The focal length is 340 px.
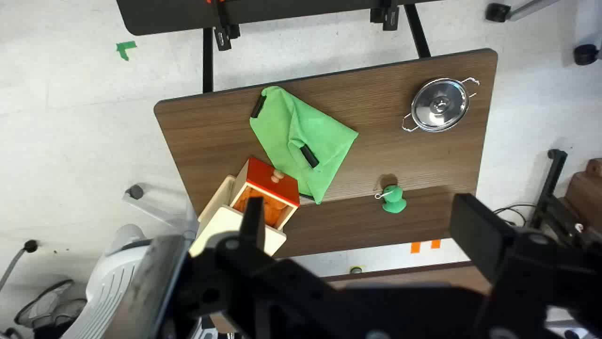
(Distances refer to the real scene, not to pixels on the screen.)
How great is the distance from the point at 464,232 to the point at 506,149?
5.093 feet

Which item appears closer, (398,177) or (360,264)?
(398,177)

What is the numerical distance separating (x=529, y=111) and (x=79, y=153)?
1.882m

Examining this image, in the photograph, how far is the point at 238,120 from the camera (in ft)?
2.177

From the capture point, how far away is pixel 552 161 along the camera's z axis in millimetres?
1486

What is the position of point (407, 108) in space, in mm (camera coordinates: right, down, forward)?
(200, -116, 648)

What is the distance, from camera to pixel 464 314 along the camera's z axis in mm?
85

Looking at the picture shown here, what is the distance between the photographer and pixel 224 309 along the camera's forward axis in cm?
11.4

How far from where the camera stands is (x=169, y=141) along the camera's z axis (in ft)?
2.263

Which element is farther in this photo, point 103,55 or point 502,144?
point 502,144

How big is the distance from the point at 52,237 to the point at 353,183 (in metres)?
1.750

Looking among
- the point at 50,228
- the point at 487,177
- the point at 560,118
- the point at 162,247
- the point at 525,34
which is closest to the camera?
the point at 162,247

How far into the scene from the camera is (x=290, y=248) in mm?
852

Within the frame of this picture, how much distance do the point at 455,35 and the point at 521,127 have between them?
0.505m

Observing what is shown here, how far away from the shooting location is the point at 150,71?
1310 millimetres

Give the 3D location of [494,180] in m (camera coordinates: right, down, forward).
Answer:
(0.870, 0.042, 1.558)

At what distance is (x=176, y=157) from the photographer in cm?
71.1

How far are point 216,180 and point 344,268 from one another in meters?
1.216

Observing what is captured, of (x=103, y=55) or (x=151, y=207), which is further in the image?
(x=151, y=207)

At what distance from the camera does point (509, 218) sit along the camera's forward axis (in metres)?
1.677

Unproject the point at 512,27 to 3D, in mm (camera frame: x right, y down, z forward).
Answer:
(742, -506, 1216)

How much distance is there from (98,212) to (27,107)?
560 millimetres

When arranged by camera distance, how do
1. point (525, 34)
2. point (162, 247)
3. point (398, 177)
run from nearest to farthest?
point (162, 247) → point (398, 177) → point (525, 34)
